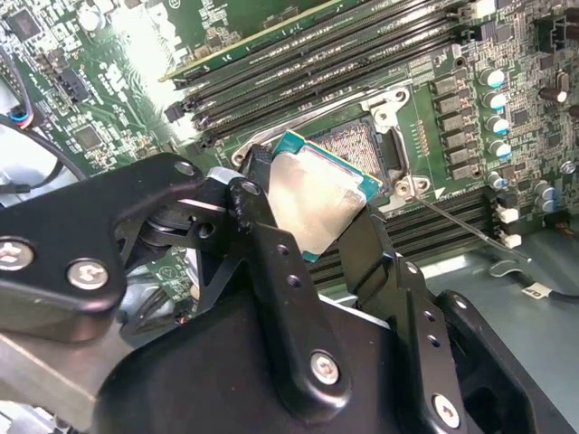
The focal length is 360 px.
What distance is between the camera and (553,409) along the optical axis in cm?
8.4

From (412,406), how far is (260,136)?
16.0 centimetres

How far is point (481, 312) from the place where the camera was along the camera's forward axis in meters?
0.206

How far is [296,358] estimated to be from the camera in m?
0.061

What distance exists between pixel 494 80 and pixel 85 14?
200 mm

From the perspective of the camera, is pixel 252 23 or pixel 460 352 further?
pixel 252 23

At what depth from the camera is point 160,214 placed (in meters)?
0.098

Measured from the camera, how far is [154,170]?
95 millimetres

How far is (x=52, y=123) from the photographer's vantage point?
0.198 m

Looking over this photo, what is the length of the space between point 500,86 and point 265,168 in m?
0.141

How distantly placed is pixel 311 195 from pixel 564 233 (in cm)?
18.1

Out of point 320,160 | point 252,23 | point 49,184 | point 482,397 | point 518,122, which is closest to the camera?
point 482,397

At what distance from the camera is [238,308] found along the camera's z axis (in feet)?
0.240

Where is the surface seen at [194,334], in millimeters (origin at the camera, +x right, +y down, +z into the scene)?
(-17, 21, 63)

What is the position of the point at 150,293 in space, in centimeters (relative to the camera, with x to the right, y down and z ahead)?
(-10.8, 6.2, 28.2)

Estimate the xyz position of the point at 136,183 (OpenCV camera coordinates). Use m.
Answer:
(-0.037, -0.008, 0.087)

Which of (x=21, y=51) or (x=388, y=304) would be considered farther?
(x=21, y=51)

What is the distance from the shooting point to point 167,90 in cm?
18.8

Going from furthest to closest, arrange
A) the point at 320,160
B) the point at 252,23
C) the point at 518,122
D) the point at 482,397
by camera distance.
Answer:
the point at 518,122 > the point at 252,23 > the point at 320,160 > the point at 482,397

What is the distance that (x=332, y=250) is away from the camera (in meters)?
0.238

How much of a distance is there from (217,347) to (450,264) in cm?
21.9

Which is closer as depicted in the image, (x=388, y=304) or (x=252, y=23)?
(x=388, y=304)

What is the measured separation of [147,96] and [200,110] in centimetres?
3.0
